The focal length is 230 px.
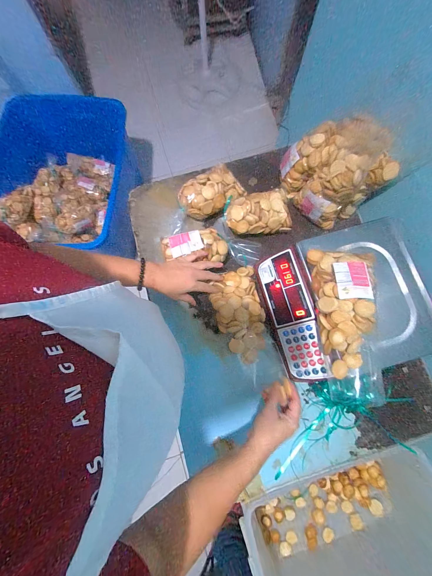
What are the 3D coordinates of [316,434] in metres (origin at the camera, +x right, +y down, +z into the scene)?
(0.228, 0.331, 0.515)

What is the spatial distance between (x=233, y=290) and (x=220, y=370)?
0.641 feet

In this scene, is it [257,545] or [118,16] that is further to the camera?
[257,545]

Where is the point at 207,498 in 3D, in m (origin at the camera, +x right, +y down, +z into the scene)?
(-0.013, 0.312, 0.338)

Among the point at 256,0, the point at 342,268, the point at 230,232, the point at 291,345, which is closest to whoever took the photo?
the point at 342,268

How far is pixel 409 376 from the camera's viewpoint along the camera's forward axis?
21.43 inches

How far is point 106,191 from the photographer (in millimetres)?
1185

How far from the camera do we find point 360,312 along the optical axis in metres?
0.405

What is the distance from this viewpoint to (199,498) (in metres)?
0.339

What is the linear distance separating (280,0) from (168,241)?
32.81 inches

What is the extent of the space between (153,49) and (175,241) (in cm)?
72.4

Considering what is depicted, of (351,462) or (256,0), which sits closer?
(351,462)

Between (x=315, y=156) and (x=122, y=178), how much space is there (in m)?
0.906

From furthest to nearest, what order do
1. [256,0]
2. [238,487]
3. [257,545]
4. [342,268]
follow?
[257,545], [256,0], [342,268], [238,487]

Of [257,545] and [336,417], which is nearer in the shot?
[336,417]

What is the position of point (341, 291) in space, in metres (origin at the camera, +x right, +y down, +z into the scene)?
(0.222, 0.007, 0.403)

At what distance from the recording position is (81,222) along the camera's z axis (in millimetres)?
1008

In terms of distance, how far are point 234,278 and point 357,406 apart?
411mm

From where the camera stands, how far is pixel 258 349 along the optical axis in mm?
532

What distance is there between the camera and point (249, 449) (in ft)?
1.263

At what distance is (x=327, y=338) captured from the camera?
0.420 meters

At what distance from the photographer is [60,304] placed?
0.715 ft

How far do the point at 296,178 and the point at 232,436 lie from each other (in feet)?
2.071
